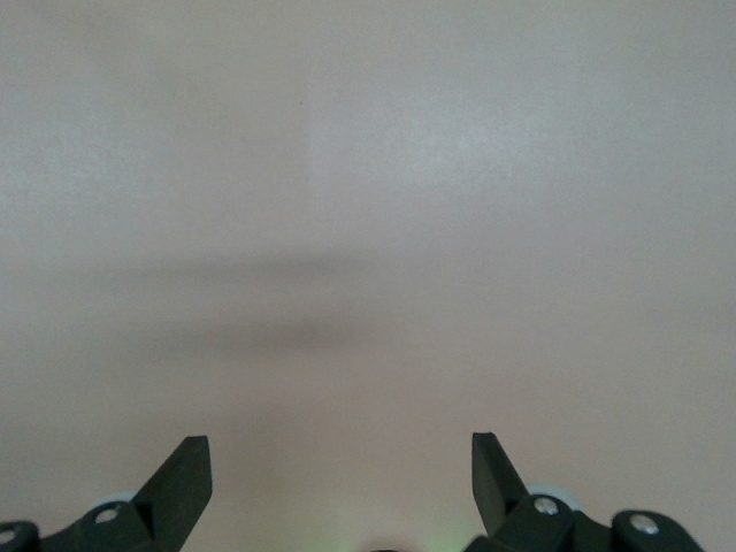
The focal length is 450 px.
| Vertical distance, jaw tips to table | 45.1 cm |
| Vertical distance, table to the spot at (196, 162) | 0.0 cm |
